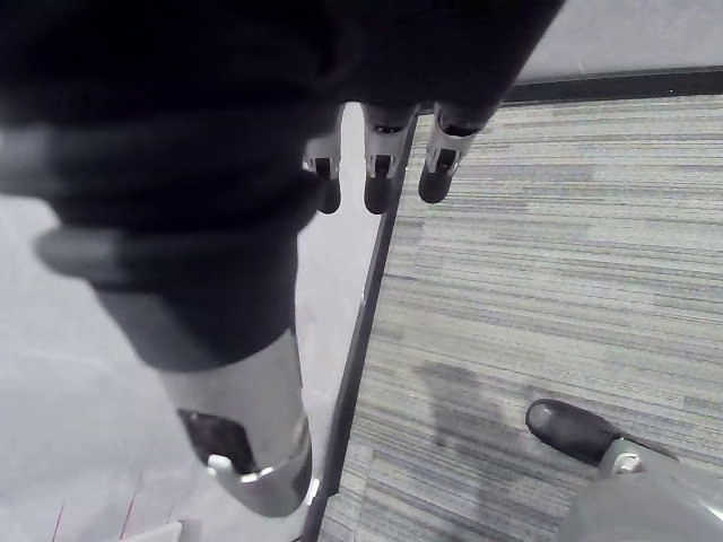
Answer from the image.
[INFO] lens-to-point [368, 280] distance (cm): 65.0
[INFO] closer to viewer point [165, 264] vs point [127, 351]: point [165, 264]
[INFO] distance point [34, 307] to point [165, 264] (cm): 25.6
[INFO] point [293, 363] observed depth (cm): 7.0
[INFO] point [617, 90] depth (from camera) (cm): 59.1
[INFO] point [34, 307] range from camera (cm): 22.3
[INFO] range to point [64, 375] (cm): 24.3
